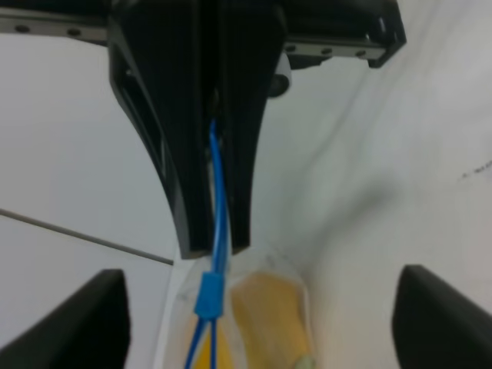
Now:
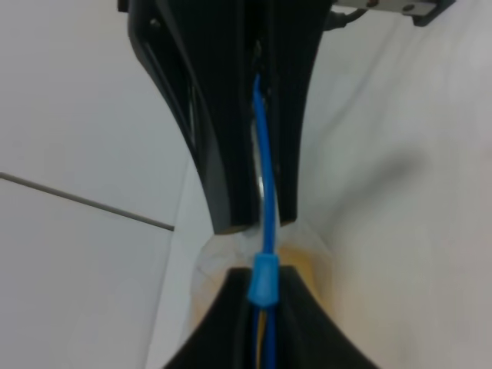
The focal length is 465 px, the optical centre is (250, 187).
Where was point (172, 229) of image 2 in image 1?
[172, 263]
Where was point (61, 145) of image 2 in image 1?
[64, 184]
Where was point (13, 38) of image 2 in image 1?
[20, 85]
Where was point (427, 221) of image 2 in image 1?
[399, 248]
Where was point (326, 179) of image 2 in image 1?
[310, 210]
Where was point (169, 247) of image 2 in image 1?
[167, 281]
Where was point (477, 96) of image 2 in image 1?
[441, 129]
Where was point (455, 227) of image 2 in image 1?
[424, 253]
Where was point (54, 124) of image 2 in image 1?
[57, 164]
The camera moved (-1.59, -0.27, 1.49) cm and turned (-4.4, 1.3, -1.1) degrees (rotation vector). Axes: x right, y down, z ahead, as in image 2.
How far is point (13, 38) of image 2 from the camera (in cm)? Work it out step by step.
In image 1: (20, 85)
Lens distortion: small
Without the rotation = (20, 85) rotated by (4.4, -1.3, 1.1) degrees = (4, 41)
Parallax in x = 4 - 13 = -9 px, too small to triangulate
Depth by eye: about 42.4 cm
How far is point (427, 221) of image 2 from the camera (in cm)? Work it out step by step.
In image 1: (399, 248)
Lens distortion: small
Without the rotation = (399, 248) rotated by (4.4, -1.3, 1.1) degrees = (386, 214)
Parallax in x = 386 - 427 = -41 px
Pixels from centre = 386 - 250 = 136 px
Depth = (focal length * move right - pixels from centre * move ahead) / parallax = (465 * (-1.59) - 136 * 1.49) / (-41) = (-739.35 - 202.64) / (-41) = -941.99 / (-41) = 23.0 cm
